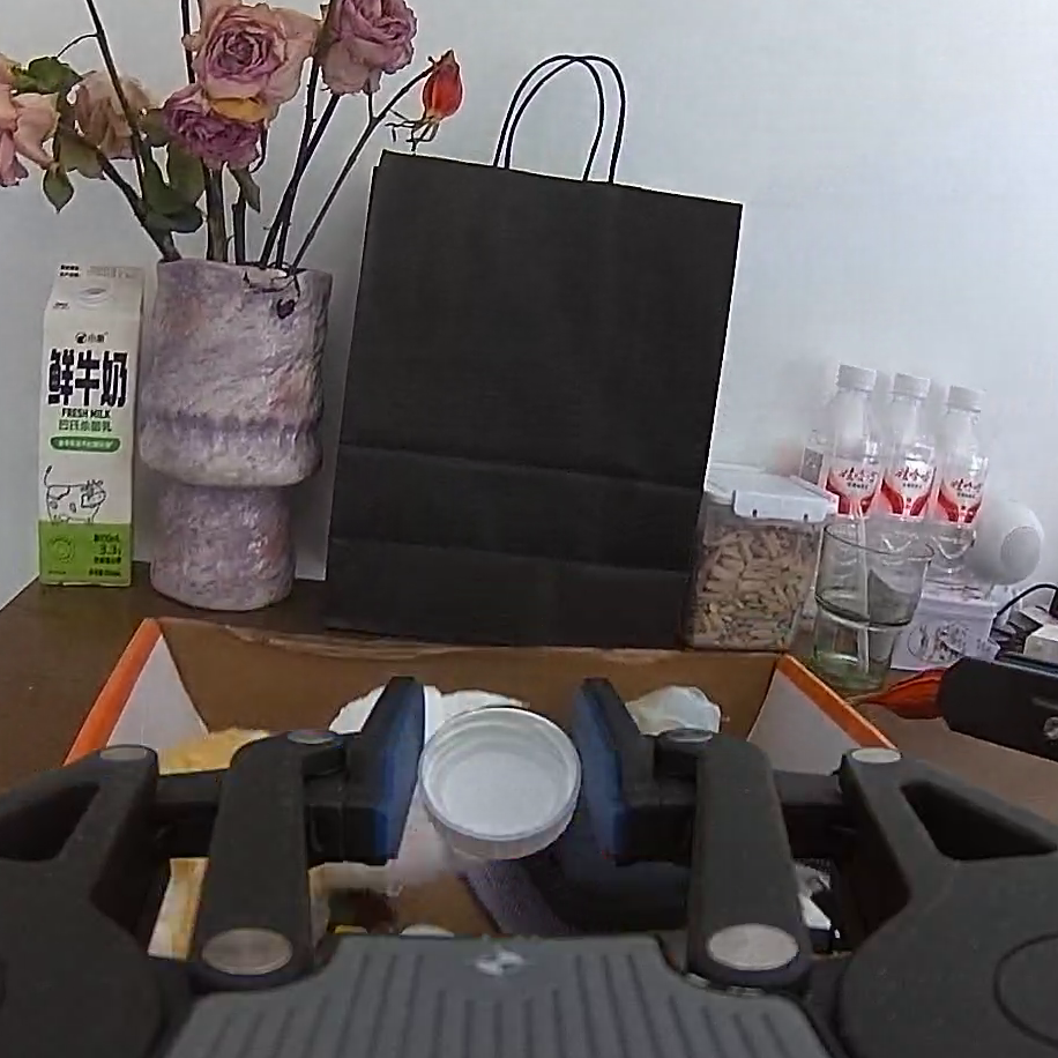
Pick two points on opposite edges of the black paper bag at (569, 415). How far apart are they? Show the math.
Real span ≈ 25.0 cm
Endpoints: (345, 386), (709, 434)
Apparent span = √((709 - 345)² + (434 - 386)²) = 367 px
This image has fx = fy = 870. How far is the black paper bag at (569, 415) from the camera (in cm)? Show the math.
Depth = focal length × real span / apparent span = 870 × 25.0 / 367 = 59.3 cm
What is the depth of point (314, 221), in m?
0.62
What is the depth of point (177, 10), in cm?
58.2
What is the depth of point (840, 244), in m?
0.68
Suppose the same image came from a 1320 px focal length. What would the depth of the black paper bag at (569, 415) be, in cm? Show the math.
Depth = focal length × real span / apparent span = 1320 × 25.0 / 367 = 89.9 cm
